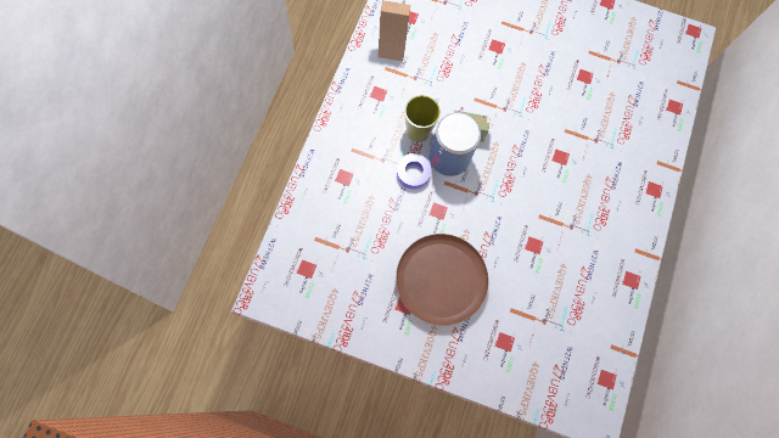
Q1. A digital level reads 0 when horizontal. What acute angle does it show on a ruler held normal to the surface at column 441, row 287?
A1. around 90 deg

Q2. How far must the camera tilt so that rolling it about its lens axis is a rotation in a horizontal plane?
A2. around 17 deg

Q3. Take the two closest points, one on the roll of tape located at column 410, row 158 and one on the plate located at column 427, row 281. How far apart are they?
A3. around 9.0 cm

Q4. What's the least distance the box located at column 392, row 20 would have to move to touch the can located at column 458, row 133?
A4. around 17.2 cm

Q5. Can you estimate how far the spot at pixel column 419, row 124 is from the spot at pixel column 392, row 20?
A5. around 18.8 cm

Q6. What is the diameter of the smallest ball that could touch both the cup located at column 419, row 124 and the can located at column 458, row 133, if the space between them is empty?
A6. around 0.7 cm

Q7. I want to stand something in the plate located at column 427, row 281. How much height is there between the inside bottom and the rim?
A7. around 1.5 cm

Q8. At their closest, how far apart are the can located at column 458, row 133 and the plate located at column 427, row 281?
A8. around 11.0 cm

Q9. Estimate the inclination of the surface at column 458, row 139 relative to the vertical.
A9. around 90 deg

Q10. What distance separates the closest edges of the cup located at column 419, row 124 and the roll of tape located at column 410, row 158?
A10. around 2.8 cm

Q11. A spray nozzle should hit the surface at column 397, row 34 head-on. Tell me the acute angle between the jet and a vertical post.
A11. around 90 deg

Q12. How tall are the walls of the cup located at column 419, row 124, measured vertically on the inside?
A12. around 7.4 cm

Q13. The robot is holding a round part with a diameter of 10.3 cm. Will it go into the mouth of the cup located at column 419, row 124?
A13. nope

